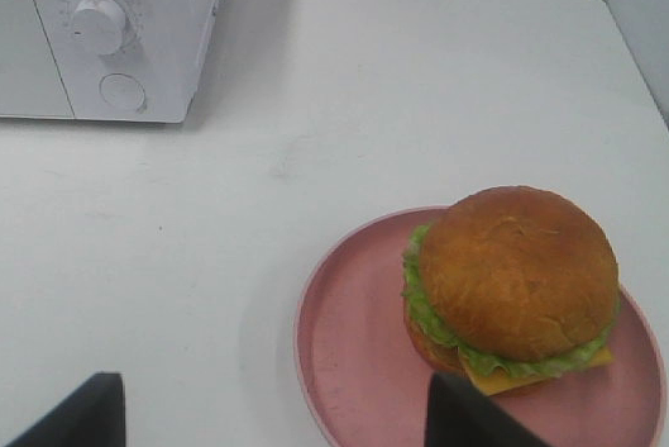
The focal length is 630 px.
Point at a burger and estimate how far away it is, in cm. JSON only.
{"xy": [511, 289], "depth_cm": 30.3}
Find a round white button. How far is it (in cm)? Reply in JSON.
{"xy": [120, 91], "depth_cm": 50.0}
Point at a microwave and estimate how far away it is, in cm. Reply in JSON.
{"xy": [17, 44], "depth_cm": 47.5}
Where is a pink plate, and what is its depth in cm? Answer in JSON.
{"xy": [362, 371], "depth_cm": 37.5}
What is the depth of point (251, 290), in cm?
42.5
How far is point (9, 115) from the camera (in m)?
0.53
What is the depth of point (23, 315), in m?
0.42
